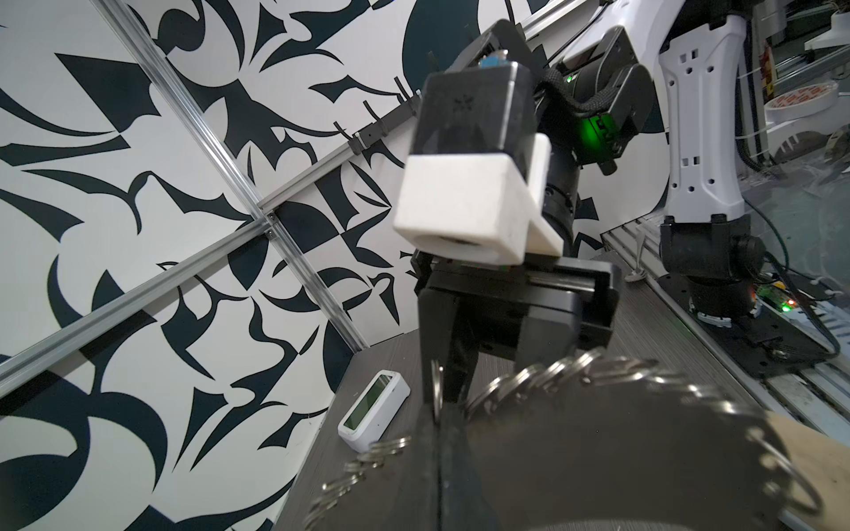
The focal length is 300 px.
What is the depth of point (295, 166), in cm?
72.0
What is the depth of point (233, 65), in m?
0.644
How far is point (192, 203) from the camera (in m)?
0.628
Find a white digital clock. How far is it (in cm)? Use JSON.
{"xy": [364, 423], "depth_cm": 52.3}
